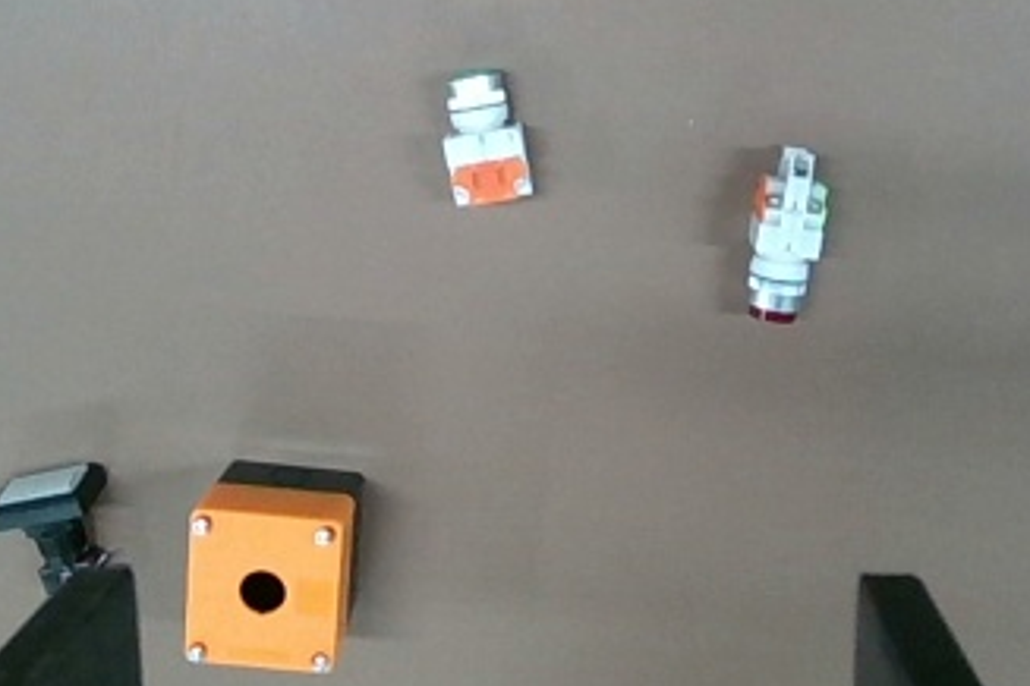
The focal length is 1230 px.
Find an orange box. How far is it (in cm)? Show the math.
Location: (272, 533)
Edge pixels: (259, 665), (280, 468)
Size in the image = √((280 - 259)² + (665 - 468)²) = 198 px
Physical size ≈ 9.4 cm
Depth = focal length × physical size / size in the image = 1230 × 9.4 / 198 = 58.4 cm
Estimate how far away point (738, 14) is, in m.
0.598
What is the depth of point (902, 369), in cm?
62.3
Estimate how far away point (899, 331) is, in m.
0.620
